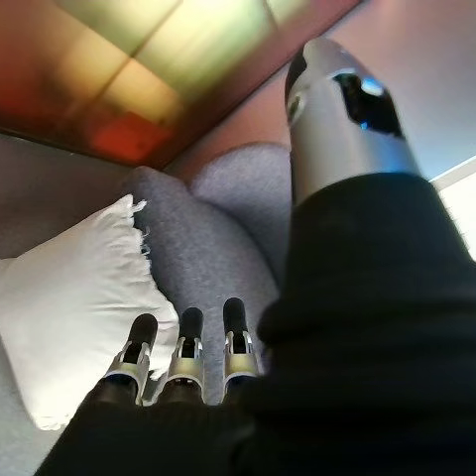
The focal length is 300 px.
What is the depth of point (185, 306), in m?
0.580
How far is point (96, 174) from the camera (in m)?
1.089
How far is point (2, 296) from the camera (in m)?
0.557
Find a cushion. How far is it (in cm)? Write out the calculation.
Pixel: (63, 301)
Edge pixels: (7, 352), (152, 282)
Span in the image = √((152 − 7)² + (352 − 282)²) = 161 px
Actual span ≈ 27.8 cm
Depth = focal length × actual span / span in the image = 300 × 27.8 / 161 = 51.8 cm
